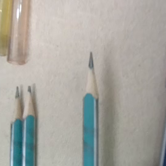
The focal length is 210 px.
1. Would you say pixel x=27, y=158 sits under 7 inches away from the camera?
Yes.
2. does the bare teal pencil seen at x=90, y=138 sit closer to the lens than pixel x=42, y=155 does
Yes.
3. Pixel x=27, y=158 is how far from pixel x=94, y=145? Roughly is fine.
2 inches.
